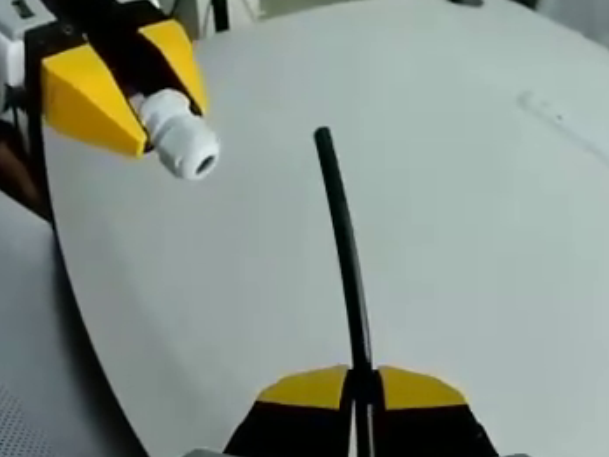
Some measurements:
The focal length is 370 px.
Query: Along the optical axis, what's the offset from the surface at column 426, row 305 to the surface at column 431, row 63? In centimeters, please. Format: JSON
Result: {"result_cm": 24.1}
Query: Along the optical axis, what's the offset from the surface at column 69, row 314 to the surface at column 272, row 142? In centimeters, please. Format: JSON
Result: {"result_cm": 11.6}
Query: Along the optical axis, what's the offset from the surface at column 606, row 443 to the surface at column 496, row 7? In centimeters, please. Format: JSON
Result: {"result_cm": 58.4}
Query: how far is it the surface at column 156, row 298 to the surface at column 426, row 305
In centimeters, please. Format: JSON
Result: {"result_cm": 20.3}
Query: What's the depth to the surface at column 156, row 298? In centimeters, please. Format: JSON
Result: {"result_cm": 26.7}
